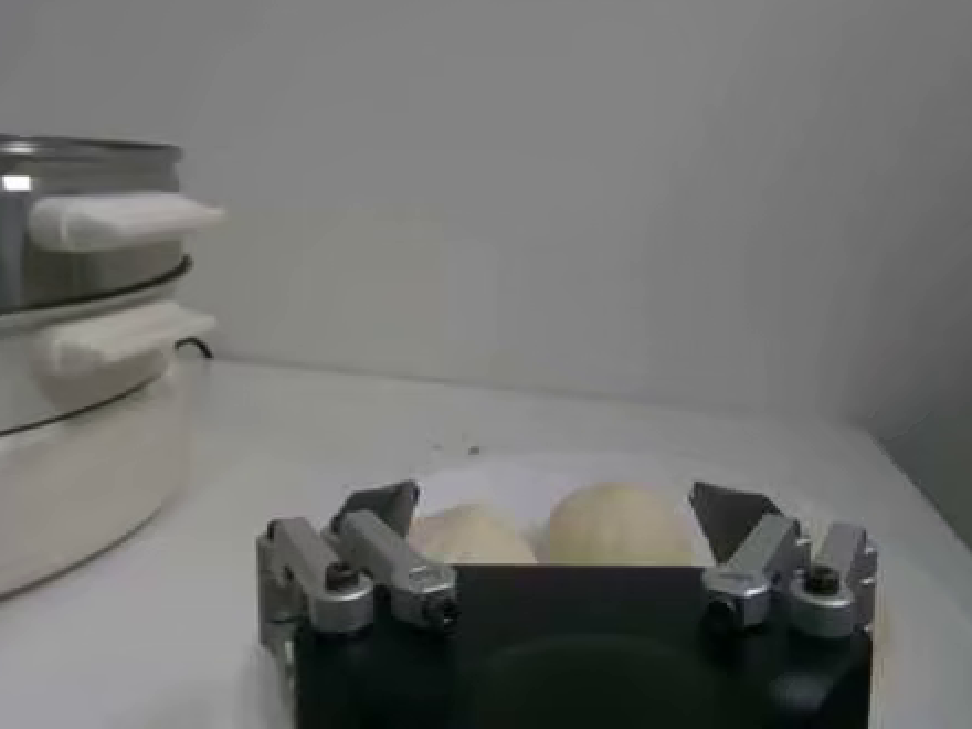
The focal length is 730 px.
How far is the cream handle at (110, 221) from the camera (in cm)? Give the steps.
Physical span: about 8.7 cm
Opposite edges: (29, 226), (221, 216)
Apparent span = sqrt((221 - 29)^2 + (226 - 216)^2) = 192 px
Distance from the camera = focal length * physical span / apparent span = 730 * 8.7 / 192 = 33.1 cm
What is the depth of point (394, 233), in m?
0.69
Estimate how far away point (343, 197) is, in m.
0.69
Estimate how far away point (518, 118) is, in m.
0.65
